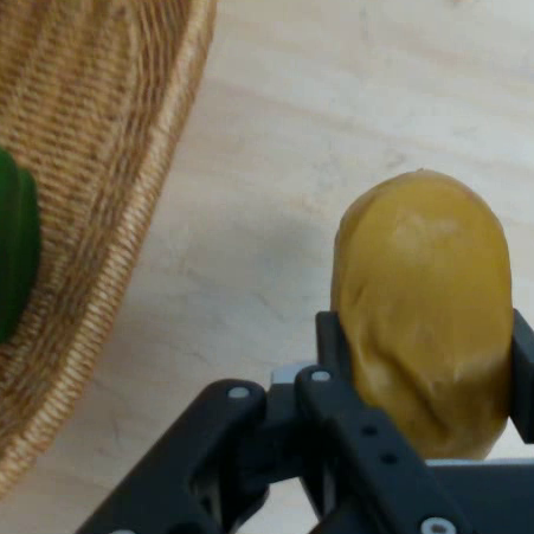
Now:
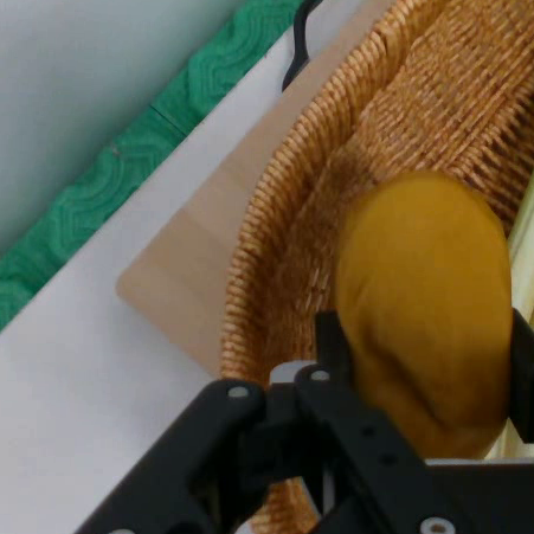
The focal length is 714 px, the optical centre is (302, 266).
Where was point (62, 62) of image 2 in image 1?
out of view
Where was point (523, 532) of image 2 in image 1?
on the gripper
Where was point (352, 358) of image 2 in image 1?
moved
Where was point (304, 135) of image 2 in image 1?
out of view
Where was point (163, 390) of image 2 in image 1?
out of view
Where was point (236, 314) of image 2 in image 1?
out of view
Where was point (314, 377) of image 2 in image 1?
on the gripper
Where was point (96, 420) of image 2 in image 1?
out of view
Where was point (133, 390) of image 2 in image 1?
out of view
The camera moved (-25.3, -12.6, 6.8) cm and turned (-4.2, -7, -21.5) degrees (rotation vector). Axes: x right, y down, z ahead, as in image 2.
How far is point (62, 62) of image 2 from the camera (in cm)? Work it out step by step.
Same point in image 1: out of view, so can't triangulate
Depth by eye ≈ 57.7 cm
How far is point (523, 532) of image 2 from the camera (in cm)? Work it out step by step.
Same point in image 1: it moves with the camera, so can't triangulate
Depth by eye ≈ 10.3 cm
